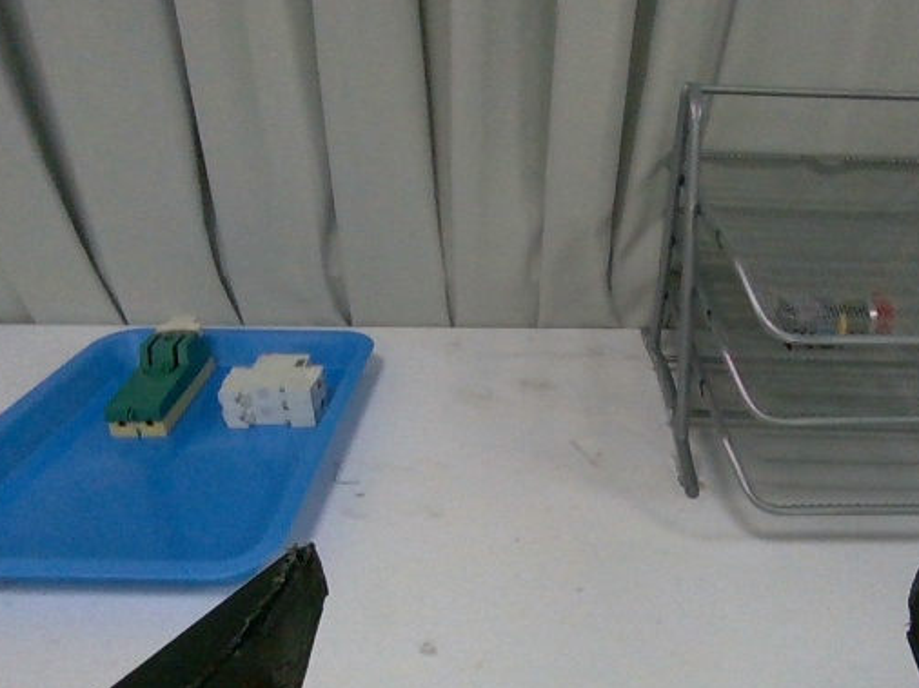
(1) Between the blue tray at <86, 503> and the button at <852, 316>, how far is it in cm?
Solution: Measured in 3D, the distance from the button to the blue tray is 56.7 cm.
(2) Between the white block at <271, 394> and the green-and-cream switch block at <160, 383>, how far is it in cm?
Solution: Measured in 3D, the distance from the green-and-cream switch block at <160, 383> to the white block at <271, 394> is 10.3 cm.
(3) The blue tray vs the green-and-cream switch block at <160, 383>, which is nearer the lens?
Solution: Of the blue tray and the green-and-cream switch block at <160, 383>, nearest the camera position is the blue tray.
(4) Please work out how wide the white block at <271, 394> is. (in cm)
Solution: The white block at <271, 394> has a width of 8.3 cm.
(5) The button is how far from the camera in cm?
Solution: In camera coordinates, the button has a depth of 50.7 cm.
